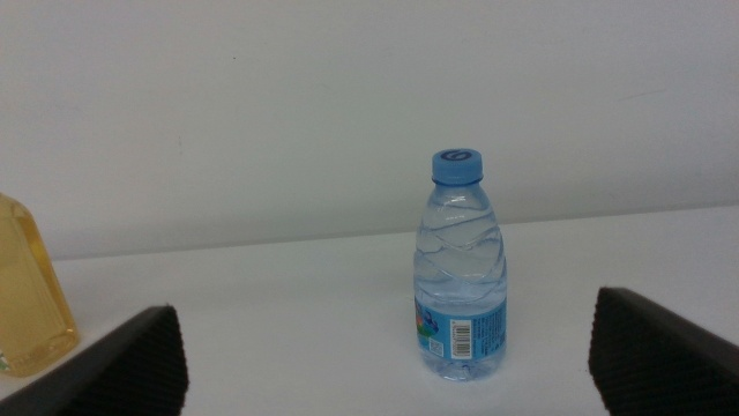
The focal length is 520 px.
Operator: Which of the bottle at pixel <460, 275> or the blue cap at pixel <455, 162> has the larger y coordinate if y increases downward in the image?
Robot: the bottle
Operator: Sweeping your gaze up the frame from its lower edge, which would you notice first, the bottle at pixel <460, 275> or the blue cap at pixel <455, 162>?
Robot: the bottle
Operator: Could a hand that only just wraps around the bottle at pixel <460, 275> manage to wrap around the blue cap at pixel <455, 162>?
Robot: yes
